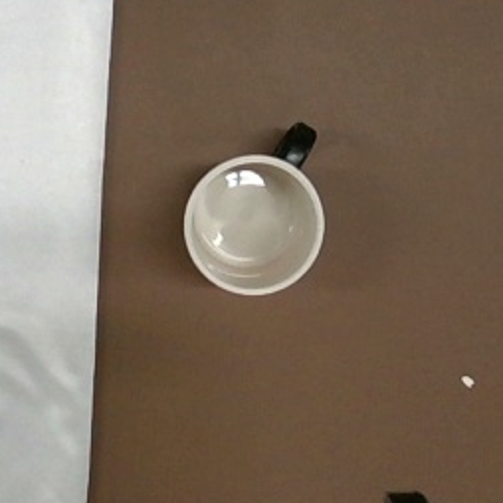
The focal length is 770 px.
To move the white crumb away from the middle of the image, do I slide it right or left? Answer: Right.
Which way would you flick the mug, left or right from the camera's view, to shrink its gap to the white crumb? Answer: Right.
